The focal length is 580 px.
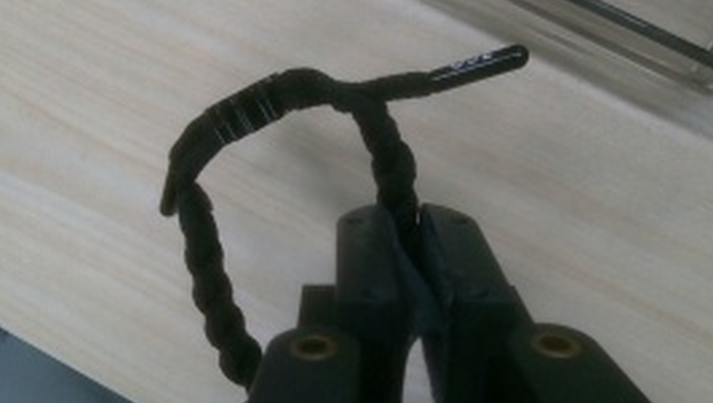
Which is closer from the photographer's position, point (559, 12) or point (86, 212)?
point (559, 12)

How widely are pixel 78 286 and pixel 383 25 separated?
12.0 centimetres

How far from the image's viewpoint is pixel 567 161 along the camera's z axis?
0.143 m

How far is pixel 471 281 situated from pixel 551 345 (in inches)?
0.49

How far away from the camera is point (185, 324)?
17.1 centimetres

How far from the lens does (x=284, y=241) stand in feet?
0.524

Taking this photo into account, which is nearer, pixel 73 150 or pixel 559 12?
pixel 559 12

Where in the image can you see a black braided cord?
(214,254)

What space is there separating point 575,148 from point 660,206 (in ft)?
0.081

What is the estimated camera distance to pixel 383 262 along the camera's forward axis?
0.083 m

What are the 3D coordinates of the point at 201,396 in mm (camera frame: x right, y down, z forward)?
(-47, 59, 175)

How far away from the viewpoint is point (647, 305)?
145 mm

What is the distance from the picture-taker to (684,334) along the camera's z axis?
145 millimetres

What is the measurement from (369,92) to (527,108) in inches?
2.59

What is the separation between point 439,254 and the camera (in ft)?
0.276

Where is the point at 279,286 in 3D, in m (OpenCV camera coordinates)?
(-0.022, 0.024, 0.163)

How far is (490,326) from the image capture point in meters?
0.072

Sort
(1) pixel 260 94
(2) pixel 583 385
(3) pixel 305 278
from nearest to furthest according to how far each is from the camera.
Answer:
(2) pixel 583 385 → (1) pixel 260 94 → (3) pixel 305 278
